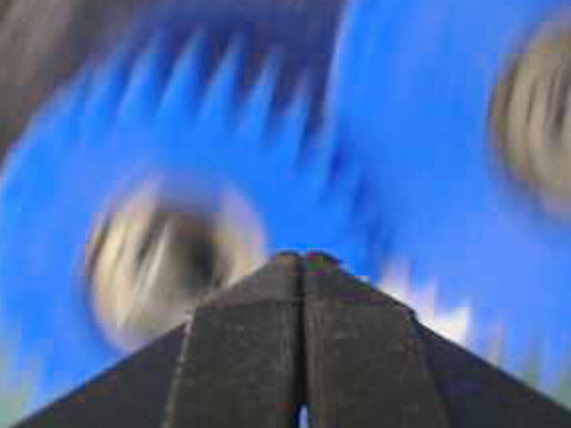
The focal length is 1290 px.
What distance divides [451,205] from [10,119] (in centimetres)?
8.5

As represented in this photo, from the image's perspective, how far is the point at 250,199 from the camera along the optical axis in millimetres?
199

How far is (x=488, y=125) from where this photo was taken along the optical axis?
197 mm

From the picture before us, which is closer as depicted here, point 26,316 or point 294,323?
point 294,323

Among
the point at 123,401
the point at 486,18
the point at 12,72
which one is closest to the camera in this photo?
the point at 123,401

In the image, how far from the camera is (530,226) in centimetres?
20.2

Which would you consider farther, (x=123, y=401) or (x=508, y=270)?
(x=508, y=270)

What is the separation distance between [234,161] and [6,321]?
0.05m

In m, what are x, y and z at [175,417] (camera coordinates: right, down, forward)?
(-0.009, 0.016, 0.101)

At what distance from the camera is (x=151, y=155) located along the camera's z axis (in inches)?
7.80

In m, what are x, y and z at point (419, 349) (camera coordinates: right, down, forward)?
(0.012, 0.012, 0.117)

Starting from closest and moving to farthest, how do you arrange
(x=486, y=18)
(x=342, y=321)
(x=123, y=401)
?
(x=123, y=401) → (x=342, y=321) → (x=486, y=18)

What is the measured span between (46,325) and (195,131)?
0.04 metres

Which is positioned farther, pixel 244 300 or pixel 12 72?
pixel 12 72

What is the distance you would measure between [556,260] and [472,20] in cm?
4.1

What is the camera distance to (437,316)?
207 mm

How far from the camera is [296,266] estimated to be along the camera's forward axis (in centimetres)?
14.6

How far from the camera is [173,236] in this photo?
0.663 ft

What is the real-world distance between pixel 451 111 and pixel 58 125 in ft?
0.20

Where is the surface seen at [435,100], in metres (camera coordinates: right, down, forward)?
(0.023, -0.017, 0.196)

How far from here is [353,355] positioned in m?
0.12

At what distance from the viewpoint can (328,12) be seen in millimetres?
228

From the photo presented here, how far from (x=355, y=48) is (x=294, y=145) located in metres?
0.02
